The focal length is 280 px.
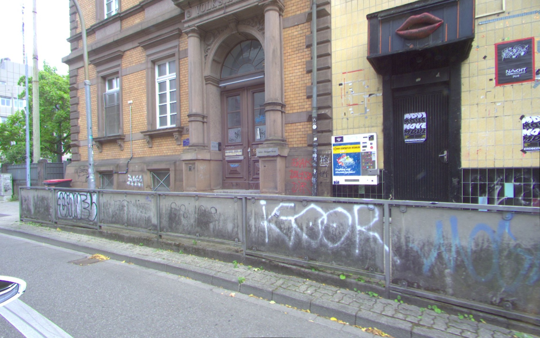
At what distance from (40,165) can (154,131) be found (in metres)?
8.03

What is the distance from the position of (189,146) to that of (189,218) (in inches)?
172

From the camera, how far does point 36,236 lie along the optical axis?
6693mm

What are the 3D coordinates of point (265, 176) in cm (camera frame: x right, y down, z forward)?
(-12, 5, 685)

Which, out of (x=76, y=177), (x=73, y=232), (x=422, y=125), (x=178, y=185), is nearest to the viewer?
(x=422, y=125)

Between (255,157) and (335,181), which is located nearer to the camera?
(335,181)

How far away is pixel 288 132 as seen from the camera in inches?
277

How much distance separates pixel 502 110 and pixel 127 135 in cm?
1091

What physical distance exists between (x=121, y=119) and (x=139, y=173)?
2.43 m

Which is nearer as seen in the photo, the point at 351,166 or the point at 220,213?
the point at 220,213

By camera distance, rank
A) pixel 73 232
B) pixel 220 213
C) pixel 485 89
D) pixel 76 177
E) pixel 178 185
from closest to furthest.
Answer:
pixel 220 213, pixel 485 89, pixel 73 232, pixel 178 185, pixel 76 177

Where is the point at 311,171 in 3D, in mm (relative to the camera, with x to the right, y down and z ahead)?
(982, -57, 6572)

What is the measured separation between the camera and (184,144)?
8.88m

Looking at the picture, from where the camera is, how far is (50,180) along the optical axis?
11403mm

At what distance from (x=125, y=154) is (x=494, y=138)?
10.9 meters

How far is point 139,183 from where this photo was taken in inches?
377

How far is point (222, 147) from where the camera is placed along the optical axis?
28.7ft

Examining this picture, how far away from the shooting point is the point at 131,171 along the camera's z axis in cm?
987

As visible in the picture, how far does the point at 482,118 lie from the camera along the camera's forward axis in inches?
203

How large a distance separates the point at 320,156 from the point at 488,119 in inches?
127

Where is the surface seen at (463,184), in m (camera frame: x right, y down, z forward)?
(3.64, 0.18, 5.20)

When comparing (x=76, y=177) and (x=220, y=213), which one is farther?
(x=76, y=177)

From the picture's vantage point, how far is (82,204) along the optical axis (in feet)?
21.8
